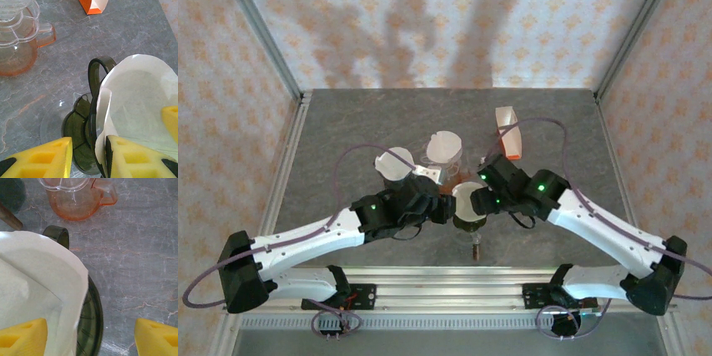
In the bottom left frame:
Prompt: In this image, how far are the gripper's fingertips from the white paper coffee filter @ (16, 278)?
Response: ~6.5 cm

